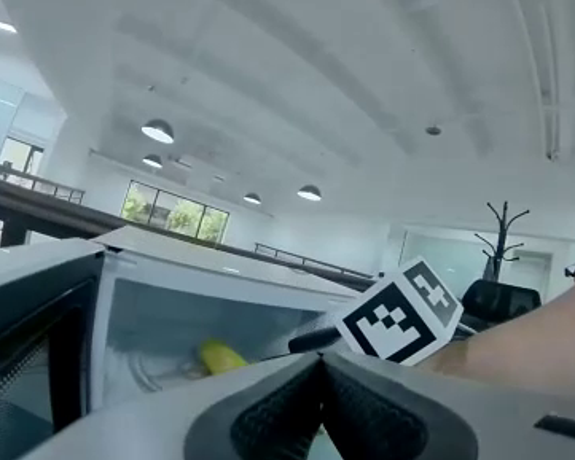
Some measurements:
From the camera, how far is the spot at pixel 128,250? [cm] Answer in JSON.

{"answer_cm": 22}

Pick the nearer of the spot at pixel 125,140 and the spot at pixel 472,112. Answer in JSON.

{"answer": "spot at pixel 472,112"}

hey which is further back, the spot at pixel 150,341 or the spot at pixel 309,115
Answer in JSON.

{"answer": "spot at pixel 309,115"}

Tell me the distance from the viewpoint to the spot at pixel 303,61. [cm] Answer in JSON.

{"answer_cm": 306}

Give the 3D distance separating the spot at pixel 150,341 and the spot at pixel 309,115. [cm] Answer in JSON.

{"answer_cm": 455}

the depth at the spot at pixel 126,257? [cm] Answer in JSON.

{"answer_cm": 22}

